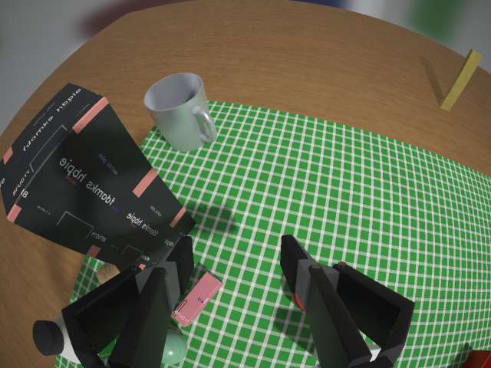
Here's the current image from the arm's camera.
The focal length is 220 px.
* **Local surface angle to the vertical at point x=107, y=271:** 90 degrees
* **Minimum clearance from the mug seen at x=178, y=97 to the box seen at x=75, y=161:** 7cm
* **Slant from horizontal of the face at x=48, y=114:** 0 degrees
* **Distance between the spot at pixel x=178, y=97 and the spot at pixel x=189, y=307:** 28cm
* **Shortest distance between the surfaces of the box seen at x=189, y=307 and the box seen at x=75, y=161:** 5cm
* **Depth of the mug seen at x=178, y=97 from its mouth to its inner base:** 8cm
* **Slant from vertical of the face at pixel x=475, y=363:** 0 degrees
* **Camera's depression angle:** 61 degrees
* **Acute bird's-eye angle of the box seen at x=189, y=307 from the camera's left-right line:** 53 degrees
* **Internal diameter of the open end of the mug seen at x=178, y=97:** 8cm
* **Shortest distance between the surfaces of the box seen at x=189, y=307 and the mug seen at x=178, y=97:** 16cm
